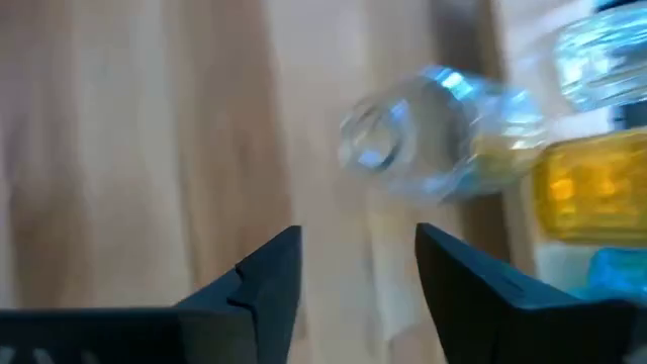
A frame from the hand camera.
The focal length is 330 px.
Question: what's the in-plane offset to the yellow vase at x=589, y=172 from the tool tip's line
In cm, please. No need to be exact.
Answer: right: 12 centimeters, up: 0 centimeters

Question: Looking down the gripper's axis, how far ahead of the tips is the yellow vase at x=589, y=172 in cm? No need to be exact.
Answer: 6 centimeters

